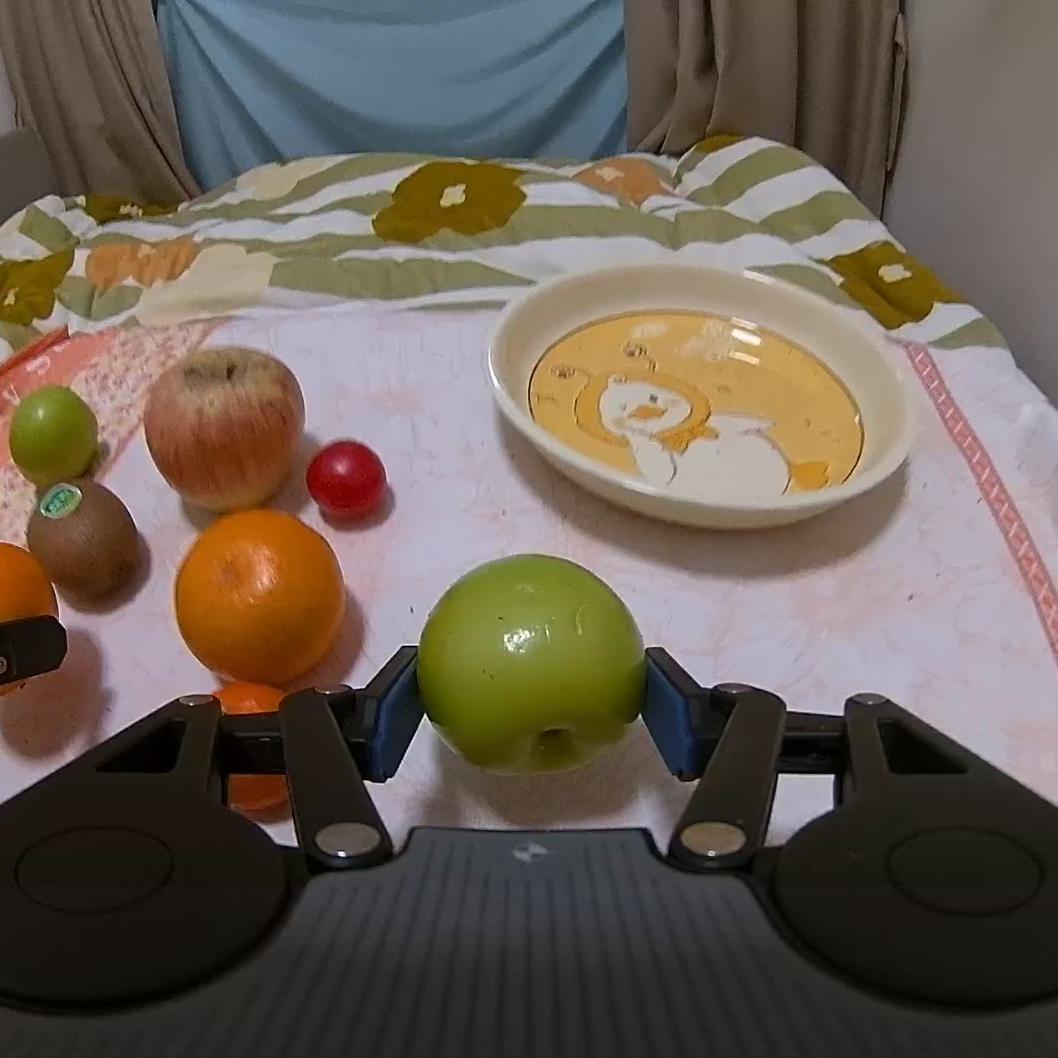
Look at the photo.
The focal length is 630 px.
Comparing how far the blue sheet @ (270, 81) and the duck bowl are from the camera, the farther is the blue sheet.
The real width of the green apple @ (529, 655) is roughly 4.7 centimetres.
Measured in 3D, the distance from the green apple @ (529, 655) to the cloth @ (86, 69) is 176.3 centimetres.
